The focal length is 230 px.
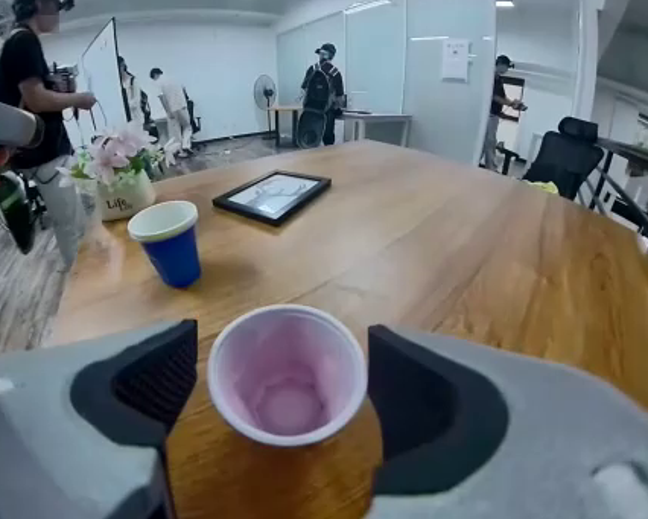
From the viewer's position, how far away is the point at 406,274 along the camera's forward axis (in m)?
0.284

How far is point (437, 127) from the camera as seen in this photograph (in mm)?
2601

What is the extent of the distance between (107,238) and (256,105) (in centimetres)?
559.4

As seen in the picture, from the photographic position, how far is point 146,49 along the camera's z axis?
7.828ft

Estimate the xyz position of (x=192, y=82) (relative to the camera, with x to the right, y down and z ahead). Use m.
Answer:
(-2.646, -3.623, 3.332)

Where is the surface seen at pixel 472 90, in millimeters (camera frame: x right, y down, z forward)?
(1846, -1830, 2077)

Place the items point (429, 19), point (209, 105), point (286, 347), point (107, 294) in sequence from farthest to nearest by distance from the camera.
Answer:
1. point (209, 105)
2. point (429, 19)
3. point (107, 294)
4. point (286, 347)

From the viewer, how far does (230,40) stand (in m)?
3.247

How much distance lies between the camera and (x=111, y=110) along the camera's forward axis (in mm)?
1176

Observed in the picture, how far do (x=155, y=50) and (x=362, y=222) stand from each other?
5512 mm

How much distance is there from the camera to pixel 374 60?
2.670 m

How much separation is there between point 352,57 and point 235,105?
2.869 metres

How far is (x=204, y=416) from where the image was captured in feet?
0.476

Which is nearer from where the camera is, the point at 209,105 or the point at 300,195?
the point at 300,195

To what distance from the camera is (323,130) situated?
2376 mm

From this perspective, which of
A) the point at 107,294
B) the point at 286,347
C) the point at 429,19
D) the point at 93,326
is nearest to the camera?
the point at 286,347

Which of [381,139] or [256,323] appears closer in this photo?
[256,323]

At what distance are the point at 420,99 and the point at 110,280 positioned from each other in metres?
3.542

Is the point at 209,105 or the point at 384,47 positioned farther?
the point at 209,105

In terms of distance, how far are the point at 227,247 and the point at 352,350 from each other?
0.800ft

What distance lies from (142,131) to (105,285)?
11.06 inches

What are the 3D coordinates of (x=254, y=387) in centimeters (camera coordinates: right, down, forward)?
(-4.4, 9.1, 15.0)

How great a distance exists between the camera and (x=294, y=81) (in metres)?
3.977
